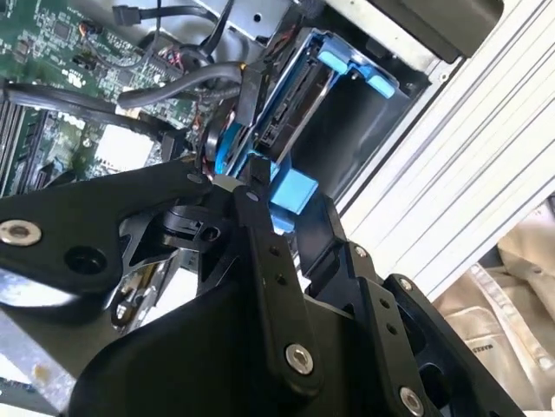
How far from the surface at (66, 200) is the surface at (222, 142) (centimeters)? 17.9
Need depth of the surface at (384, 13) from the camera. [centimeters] 16.3
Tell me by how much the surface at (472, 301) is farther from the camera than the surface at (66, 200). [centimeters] 55.1
